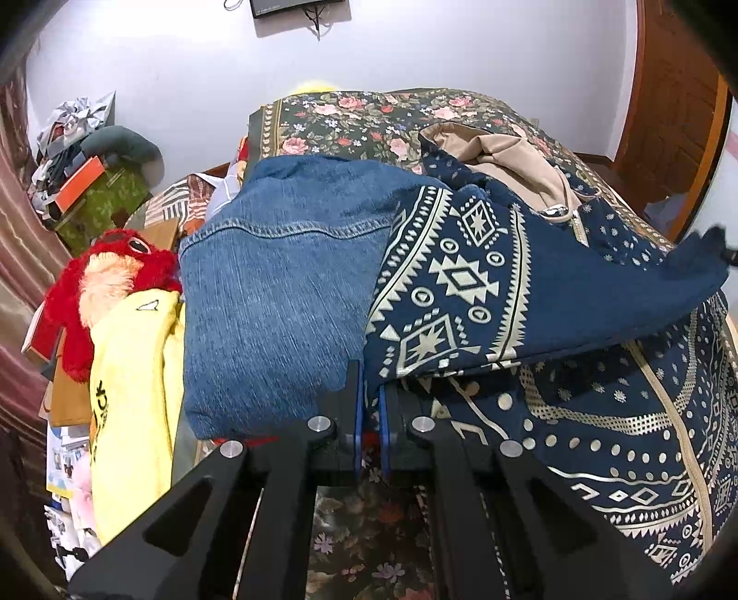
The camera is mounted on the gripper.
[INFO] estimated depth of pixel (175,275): 41.6cm
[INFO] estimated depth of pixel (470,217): 16.7cm
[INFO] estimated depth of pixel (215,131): 108.9cm
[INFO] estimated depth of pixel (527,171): 29.4cm
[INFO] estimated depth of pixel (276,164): 25.8cm
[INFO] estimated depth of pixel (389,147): 46.9cm
